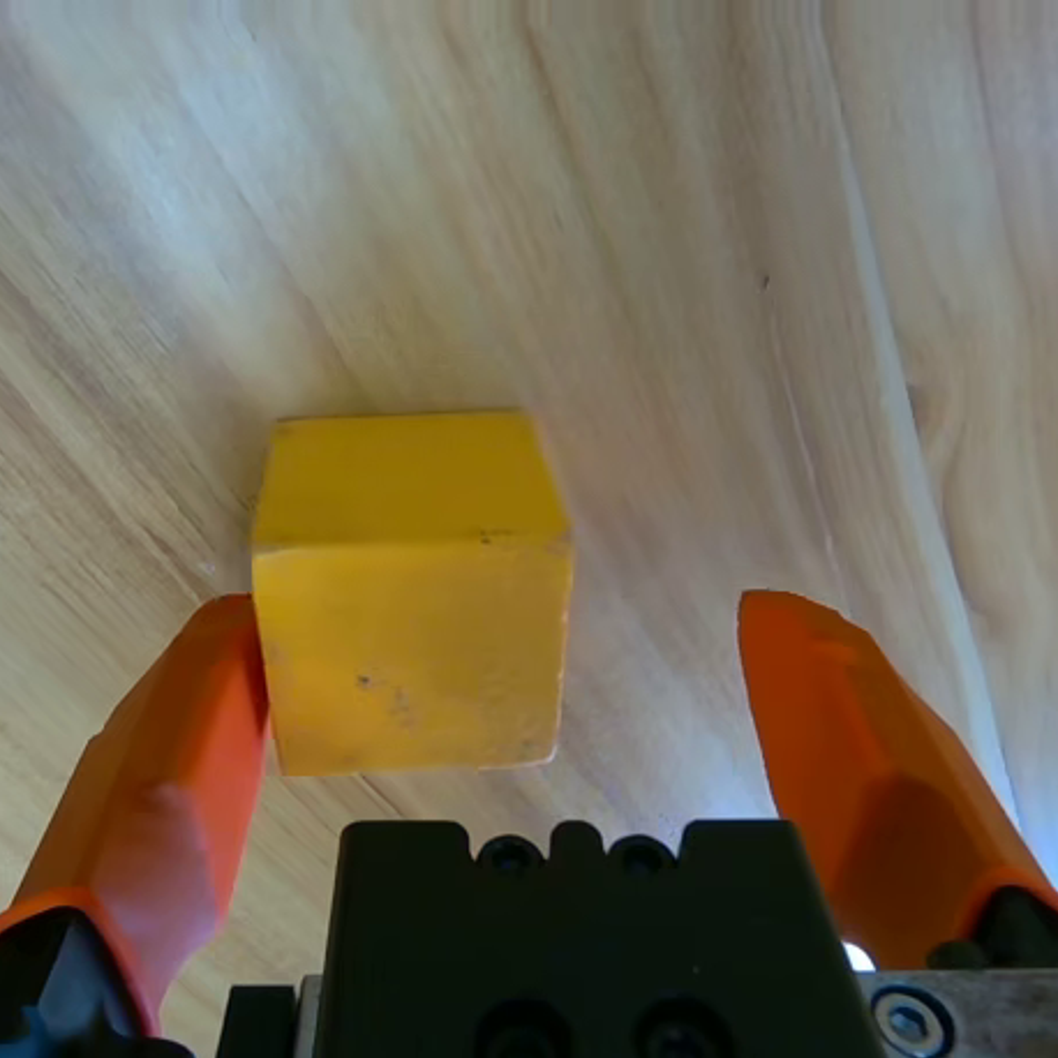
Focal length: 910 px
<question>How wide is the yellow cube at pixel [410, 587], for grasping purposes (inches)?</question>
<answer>1.6 in</answer>
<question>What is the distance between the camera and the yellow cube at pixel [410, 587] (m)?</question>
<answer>0.112 m</answer>
